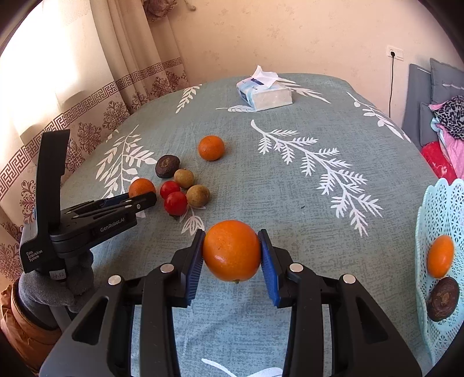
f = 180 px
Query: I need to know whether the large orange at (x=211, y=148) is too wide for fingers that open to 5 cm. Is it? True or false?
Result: False.
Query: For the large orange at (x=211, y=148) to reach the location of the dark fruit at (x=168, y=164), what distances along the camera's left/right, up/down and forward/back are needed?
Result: 6.7 cm left, then 2.1 cm down, then 0.6 cm forward.
